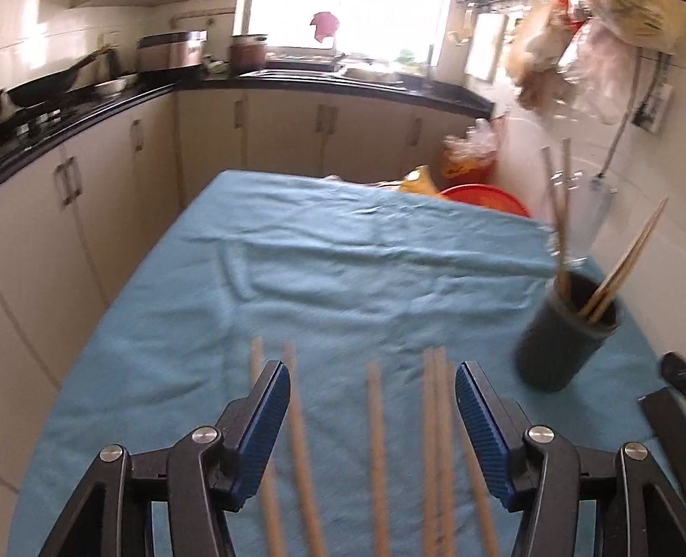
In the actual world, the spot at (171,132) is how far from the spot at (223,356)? Approximately 1.469 meters
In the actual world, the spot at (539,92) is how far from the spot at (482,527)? Approximately 1.168 meters
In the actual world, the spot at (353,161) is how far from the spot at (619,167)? Approximately 1.123 meters
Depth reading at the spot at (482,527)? Approximately 0.182 meters
